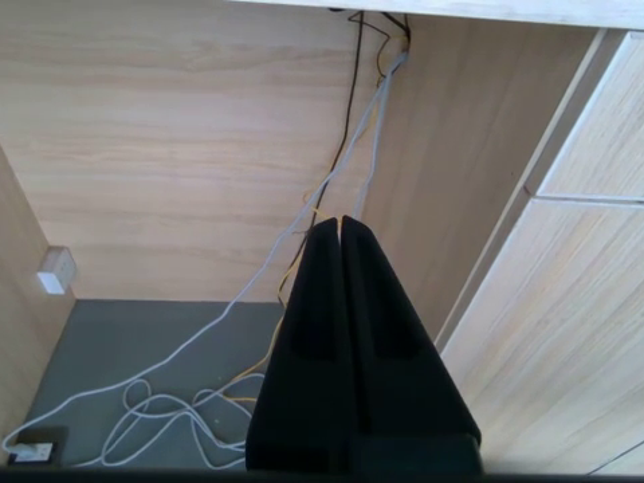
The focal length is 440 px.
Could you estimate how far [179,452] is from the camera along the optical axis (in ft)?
3.044

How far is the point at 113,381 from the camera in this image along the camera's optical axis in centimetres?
100.8

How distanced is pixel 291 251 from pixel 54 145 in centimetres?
53.2

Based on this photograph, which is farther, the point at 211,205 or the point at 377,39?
the point at 211,205

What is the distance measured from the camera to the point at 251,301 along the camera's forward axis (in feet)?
3.842

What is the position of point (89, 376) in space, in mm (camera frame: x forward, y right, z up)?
(1011, -549, -317)

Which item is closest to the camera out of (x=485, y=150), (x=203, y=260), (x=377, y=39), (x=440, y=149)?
(x=485, y=150)

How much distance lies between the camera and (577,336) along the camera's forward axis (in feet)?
1.551

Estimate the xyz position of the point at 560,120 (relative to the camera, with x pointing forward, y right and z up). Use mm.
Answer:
(332, 171, 88)

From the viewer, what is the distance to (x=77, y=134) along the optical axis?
2.686 feet

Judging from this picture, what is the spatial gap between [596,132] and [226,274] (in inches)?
35.26

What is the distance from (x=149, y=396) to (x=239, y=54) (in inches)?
30.00

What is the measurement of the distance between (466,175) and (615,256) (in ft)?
0.495

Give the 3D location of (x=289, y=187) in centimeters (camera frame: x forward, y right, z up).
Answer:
(91.4, -7.3, 10.8)

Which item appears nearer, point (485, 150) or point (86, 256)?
point (485, 150)

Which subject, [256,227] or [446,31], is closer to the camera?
[446,31]

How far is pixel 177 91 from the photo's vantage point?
77.0cm

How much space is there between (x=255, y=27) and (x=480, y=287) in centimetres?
53.3

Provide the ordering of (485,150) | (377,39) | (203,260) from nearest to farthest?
(485,150), (377,39), (203,260)

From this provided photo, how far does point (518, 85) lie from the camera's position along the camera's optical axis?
377mm

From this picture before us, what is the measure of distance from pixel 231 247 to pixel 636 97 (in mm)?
844

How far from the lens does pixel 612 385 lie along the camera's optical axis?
53.1 centimetres

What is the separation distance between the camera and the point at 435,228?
0.534 m
